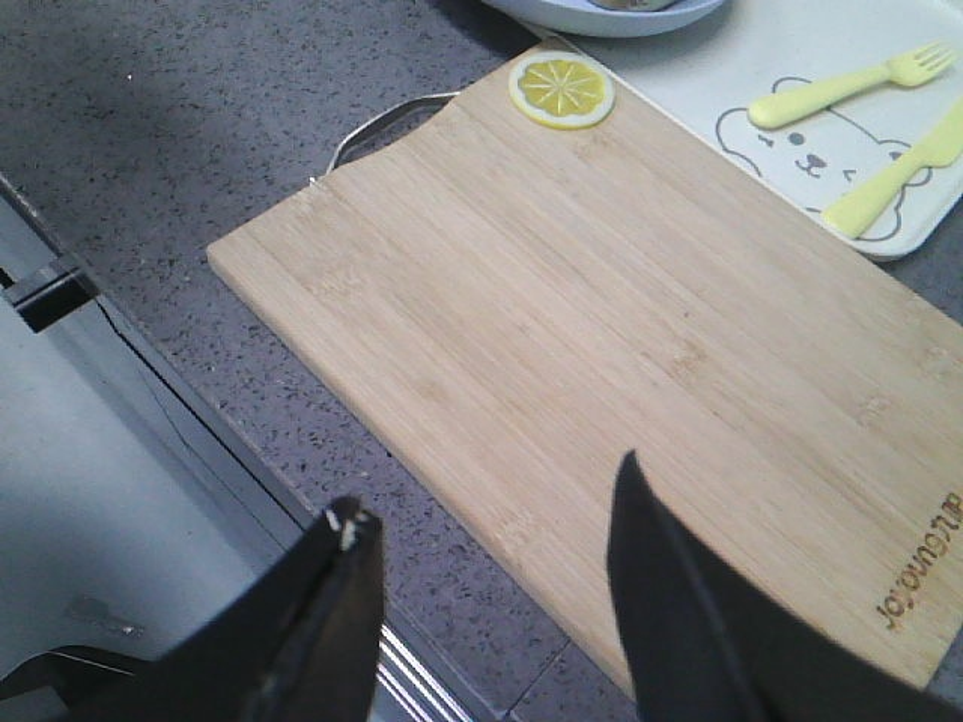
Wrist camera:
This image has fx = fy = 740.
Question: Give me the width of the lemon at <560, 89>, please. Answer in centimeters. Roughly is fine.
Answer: Around 6cm.

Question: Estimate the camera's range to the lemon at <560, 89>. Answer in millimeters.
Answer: Around 408mm.

